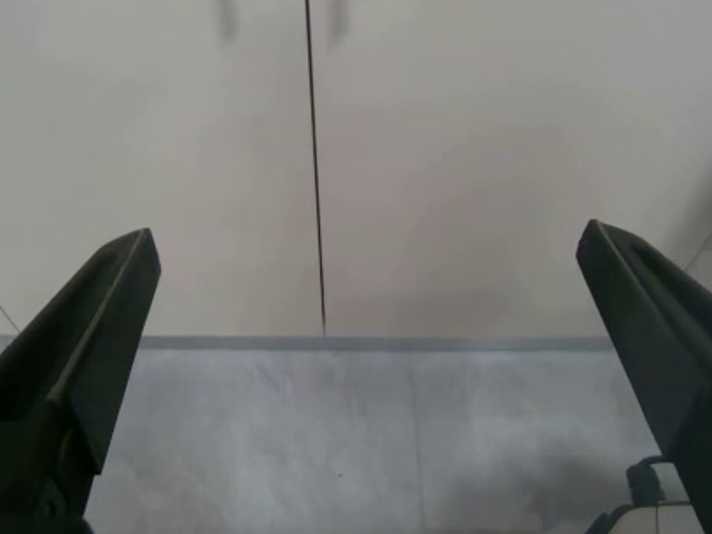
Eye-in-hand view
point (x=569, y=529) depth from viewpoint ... 26 inches
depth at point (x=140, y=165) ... 19 inches
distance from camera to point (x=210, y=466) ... 27 inches
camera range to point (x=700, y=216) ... 21 inches
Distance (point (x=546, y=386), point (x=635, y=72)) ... 18 inches
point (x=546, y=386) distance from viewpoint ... 31 inches
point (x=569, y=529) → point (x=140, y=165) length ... 24 inches
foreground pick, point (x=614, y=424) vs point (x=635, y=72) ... point (x=635, y=72)
